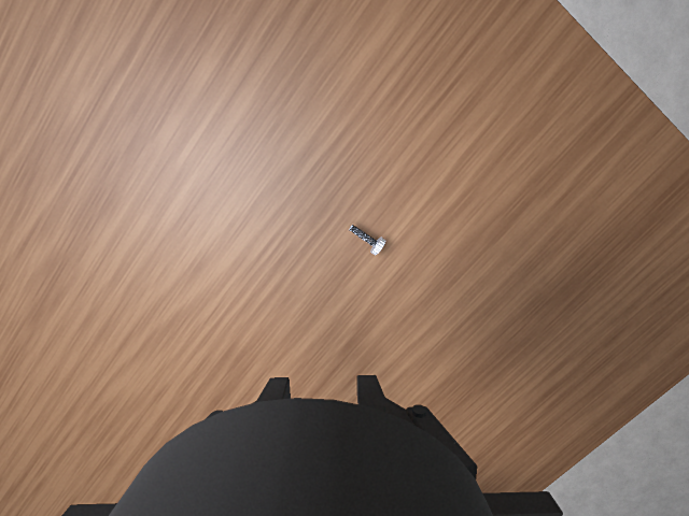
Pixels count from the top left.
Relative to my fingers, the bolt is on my right.
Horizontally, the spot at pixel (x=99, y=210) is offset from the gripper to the left.
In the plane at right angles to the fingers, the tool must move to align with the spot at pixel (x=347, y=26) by 1.3 cm to the right and 22.1 cm up.
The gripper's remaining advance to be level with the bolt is 18.6 cm.
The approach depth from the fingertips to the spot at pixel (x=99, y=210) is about 20.7 cm.
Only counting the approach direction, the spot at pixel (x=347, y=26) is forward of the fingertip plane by 20.0 cm.
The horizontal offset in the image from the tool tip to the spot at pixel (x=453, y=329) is 13.3 cm to the right.
